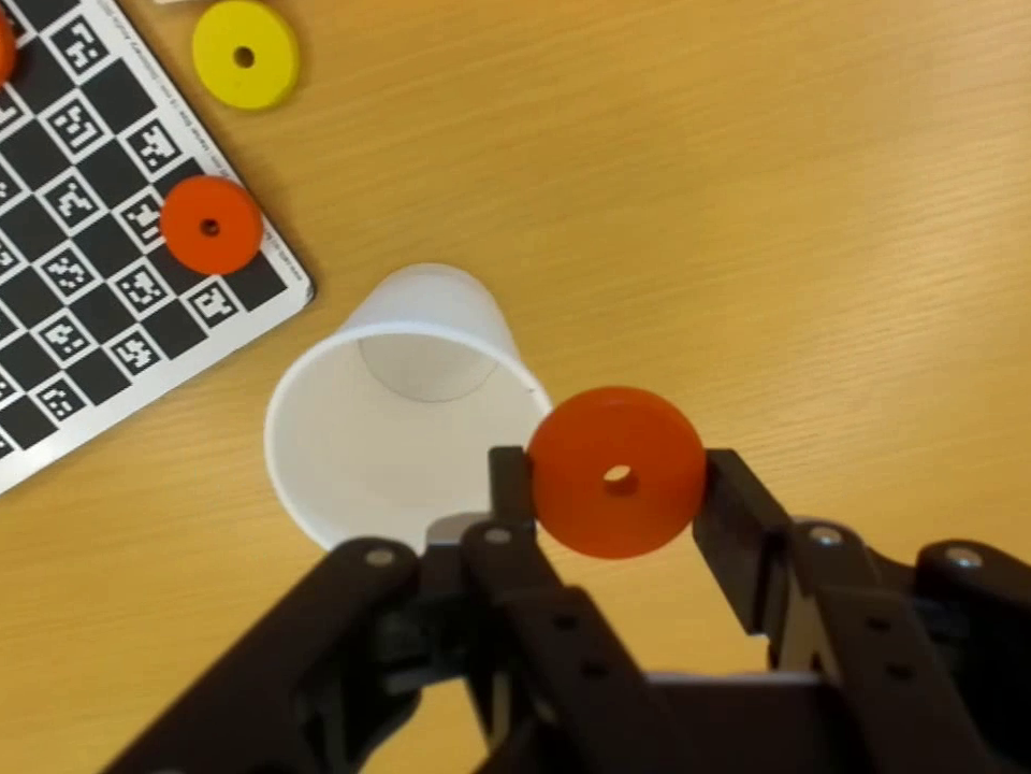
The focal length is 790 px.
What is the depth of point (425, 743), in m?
0.446
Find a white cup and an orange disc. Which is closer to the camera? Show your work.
White cup: at (395, 430), depth ≈ 31.8 cm
Orange disc: at (594, 452), depth ≈ 16.1 cm
Depths: 16.1 < 31.8
Answer: orange disc
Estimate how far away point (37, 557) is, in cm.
38.5
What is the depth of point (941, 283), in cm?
32.2
